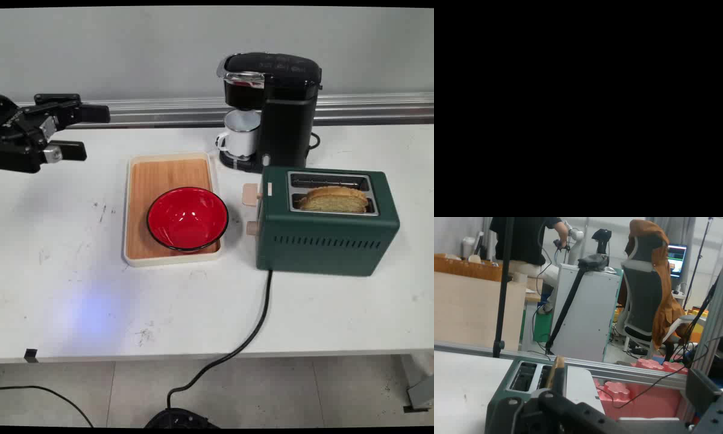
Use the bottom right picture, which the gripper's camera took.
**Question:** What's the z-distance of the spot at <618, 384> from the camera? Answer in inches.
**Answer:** 54.6 inches

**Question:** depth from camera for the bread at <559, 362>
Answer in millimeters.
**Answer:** 515 millimeters

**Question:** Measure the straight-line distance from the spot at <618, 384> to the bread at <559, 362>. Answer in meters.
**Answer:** 0.931 meters

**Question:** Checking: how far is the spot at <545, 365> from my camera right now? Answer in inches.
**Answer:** 23.9 inches

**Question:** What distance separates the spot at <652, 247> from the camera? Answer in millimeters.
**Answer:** 1698 millimeters

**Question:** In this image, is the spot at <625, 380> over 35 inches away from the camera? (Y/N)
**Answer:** Y

